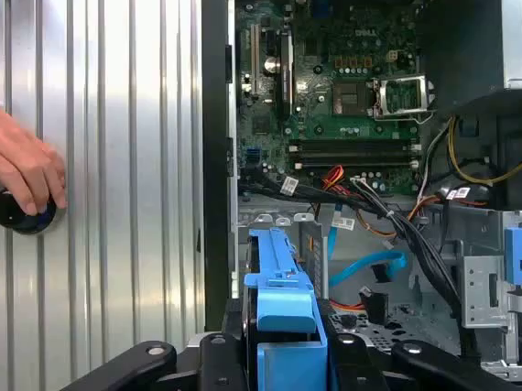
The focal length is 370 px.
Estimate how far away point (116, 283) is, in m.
0.46
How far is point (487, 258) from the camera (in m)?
0.30
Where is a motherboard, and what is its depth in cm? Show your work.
Position in the image: (331, 85)
Opposite edges: (320, 175), (335, 12)
Apparent span = sqrt((335 - 320)^2 + (175 - 12)^2) = 164 px
Physical span: about 20.6 cm
Distance = focal length * physical span / apparent span = 370 * 20.6 / 164 = 46.5 cm
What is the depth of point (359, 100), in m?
0.45
